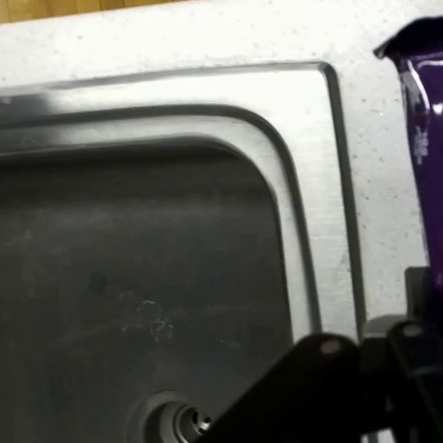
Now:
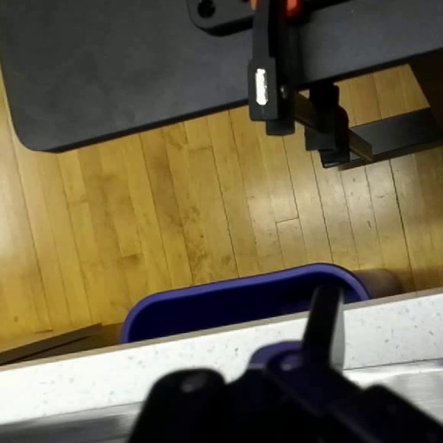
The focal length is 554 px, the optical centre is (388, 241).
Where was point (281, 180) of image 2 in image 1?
hidden
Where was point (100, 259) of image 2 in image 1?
hidden
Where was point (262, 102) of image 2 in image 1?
out of view
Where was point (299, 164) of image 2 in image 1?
out of view
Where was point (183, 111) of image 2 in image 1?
out of view
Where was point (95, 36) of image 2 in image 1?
out of view
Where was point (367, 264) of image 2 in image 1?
hidden
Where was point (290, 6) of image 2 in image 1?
out of view
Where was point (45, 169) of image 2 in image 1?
out of view
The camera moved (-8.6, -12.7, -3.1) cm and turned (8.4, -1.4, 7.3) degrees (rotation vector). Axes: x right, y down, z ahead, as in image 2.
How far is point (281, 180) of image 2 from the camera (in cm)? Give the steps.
In image 1: hidden, so can't triangulate
Depth ≈ 128.7 cm
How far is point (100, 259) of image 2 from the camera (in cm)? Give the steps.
In image 1: hidden, so can't triangulate
Depth ≈ 137.4 cm
